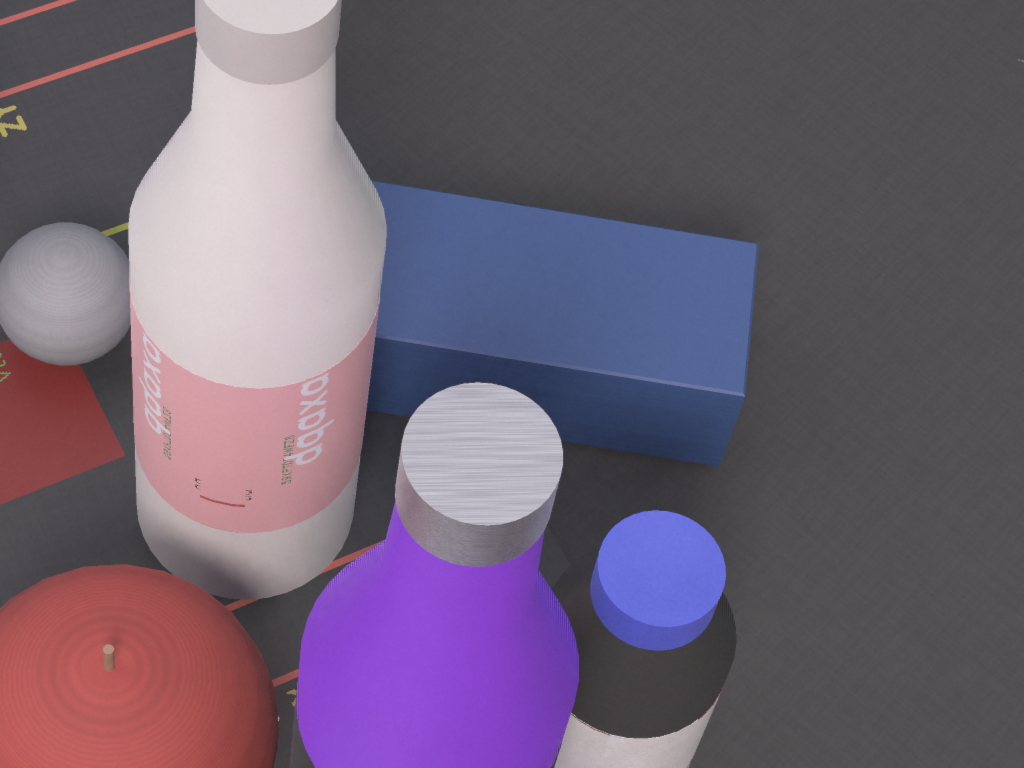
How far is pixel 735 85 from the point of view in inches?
32.98

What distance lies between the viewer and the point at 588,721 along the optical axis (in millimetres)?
647

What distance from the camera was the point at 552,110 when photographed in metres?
0.825

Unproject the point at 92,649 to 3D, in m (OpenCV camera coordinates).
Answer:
(-0.099, 0.063, 0.635)

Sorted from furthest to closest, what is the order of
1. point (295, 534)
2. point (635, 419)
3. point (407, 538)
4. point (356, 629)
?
point (635, 419) > point (295, 534) > point (356, 629) > point (407, 538)

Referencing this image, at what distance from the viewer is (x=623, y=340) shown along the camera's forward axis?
0.734m

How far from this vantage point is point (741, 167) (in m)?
0.822

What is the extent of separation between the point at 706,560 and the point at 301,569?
0.143m

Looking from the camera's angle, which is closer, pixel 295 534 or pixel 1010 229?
pixel 295 534

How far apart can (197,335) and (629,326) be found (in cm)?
16.1

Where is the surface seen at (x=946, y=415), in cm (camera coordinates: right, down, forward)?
(12.7, 0.9, 78.5)

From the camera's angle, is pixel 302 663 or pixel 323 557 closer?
pixel 302 663

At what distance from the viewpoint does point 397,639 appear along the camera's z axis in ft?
1.758

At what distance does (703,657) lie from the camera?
63.5 cm

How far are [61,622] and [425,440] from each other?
178mm

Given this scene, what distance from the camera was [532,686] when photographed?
551mm

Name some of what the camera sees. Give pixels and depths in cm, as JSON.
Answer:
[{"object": "block", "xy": [566, 320], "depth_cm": 73.5}]
